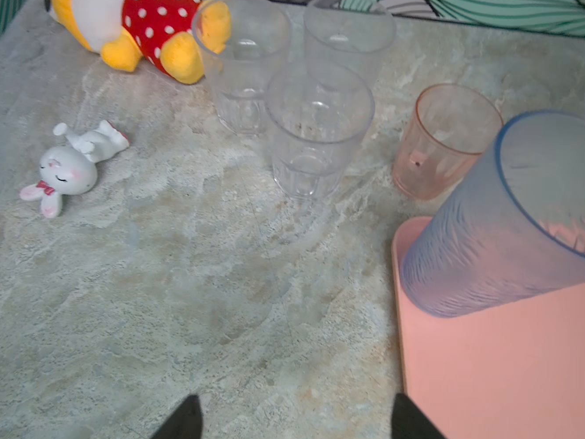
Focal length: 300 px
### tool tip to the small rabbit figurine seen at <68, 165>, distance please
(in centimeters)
27.0

